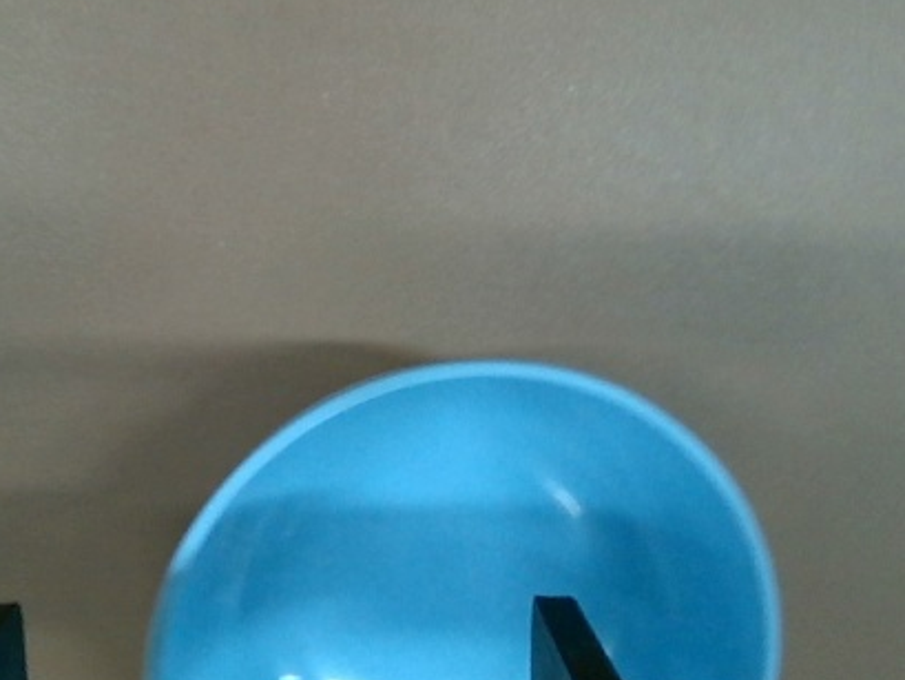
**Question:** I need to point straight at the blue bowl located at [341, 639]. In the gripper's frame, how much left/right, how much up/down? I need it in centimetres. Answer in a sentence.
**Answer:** The sideways and vertical offset from the gripper's axis to the blue bowl located at [341, 639] is 1.2 centimetres to the right and 2.9 centimetres down.

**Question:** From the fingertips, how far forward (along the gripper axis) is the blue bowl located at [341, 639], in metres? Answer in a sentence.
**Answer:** Only counting the approach direction, the blue bowl located at [341, 639] is forward of the fingertip plane by 0.048 metres.

